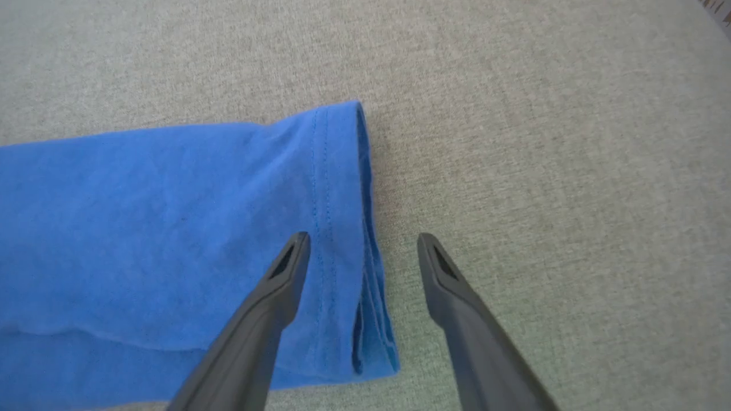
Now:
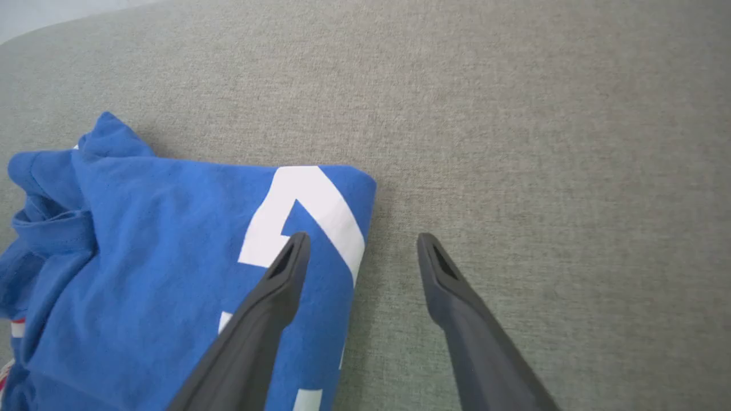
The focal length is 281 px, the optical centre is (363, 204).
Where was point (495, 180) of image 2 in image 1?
[221, 94]
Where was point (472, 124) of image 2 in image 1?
[200, 46]
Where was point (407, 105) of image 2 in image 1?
[138, 46]
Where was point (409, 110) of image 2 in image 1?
[140, 49]
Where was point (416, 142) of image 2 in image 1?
[145, 79]
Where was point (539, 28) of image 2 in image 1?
out of view
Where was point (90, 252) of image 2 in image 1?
out of view
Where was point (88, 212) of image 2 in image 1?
out of view
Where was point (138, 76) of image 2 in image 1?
out of view
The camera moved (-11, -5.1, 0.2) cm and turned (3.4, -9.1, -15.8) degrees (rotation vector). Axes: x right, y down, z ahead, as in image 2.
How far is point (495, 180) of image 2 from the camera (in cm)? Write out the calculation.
Match in image 1: (221, 94)
Lens distortion: small
With the camera's turn undone = (221, 94) rotated by (-3.4, 9.1, 15.8) degrees = (305, 92)
Parallax in x = 305 - 495 = -190 px
Pixels from centre = 305 - 363 = -58 px
Depth = (focal length * move right - pixels from centre * move ahead) / parallax = (281 * (-11) - (-58) * 0.2) / (-190) = (-3091 - (-11.6)) / (-190) = -3079.4 / (-190) = 16.2 cm
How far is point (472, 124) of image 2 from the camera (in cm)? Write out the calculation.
Match in image 1: (200, 46)
Lens distortion: small
With the camera's turn undone = (200, 46) rotated by (-3.4, 9.1, 15.8) degrees = (300, 47)
Parallax in x = 300 - 472 = -172 px
Pixels from centre = 300 - 363 = -63 px
Depth = (focal length * move right - pixels from centre * move ahead) / parallax = (281 * (-11) - (-63) * 0.2) / (-172) = (-3091 - (-12.6)) / (-172) = -3078.4 / (-172) = 17.9 cm
